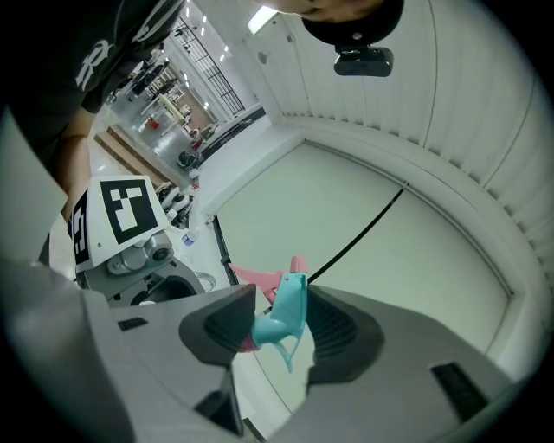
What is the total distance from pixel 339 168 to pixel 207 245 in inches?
86.84

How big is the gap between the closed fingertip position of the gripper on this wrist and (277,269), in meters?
1.23

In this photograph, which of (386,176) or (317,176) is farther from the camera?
(317,176)

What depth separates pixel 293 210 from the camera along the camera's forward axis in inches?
60.17

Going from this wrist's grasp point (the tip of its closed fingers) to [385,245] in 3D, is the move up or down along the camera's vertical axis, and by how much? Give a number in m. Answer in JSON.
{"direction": "down", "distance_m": 0.150}

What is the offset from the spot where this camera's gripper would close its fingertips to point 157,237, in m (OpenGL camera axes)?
(-0.120, 0.036, -0.001)

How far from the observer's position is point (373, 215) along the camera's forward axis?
109.7 cm

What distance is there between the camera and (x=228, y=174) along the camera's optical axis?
2335 mm

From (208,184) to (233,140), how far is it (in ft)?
6.24

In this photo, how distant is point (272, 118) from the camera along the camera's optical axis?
267.9cm

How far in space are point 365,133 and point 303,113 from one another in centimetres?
142.0

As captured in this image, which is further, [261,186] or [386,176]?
[261,186]

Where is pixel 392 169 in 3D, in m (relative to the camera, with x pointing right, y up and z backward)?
(1.247, 0.580, -1.118)

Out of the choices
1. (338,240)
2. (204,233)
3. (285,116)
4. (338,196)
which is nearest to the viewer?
(338,240)

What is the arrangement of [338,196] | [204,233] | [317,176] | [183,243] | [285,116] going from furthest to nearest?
[285,116]
[204,233]
[317,176]
[338,196]
[183,243]

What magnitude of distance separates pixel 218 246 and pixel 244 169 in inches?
53.61

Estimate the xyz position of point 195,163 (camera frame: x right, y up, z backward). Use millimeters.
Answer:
(-2371, 1647, -3121)

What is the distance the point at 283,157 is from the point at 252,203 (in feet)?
3.36

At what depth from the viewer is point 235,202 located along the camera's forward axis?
211.9cm

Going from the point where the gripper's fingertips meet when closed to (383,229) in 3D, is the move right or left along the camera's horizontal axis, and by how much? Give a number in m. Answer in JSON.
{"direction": "right", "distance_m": 0.944}

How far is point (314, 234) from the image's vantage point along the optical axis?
1270 mm

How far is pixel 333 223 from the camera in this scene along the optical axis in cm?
124.1

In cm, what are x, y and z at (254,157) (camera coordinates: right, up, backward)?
(-46.5, 116.4, -222.2)

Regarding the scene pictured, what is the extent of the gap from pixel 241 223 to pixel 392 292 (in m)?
1.83

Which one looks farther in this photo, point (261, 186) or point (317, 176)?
point (261, 186)

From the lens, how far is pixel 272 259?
133.7 centimetres

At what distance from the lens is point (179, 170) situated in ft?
8.79
